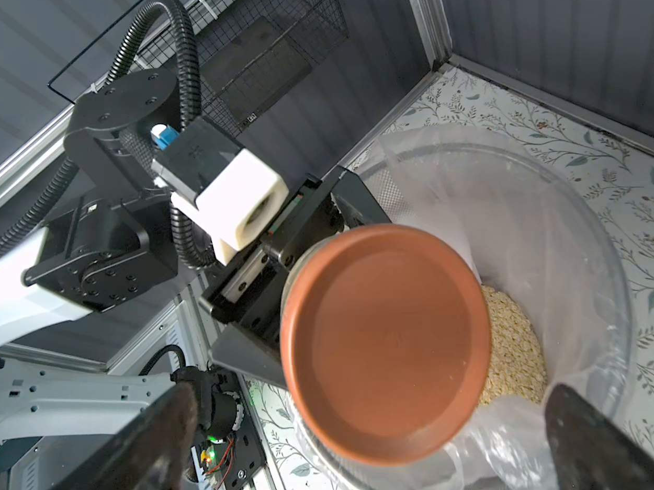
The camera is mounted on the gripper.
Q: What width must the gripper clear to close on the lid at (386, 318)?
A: 7.7 centimetres
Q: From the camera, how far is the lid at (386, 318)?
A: 12.9 centimetres
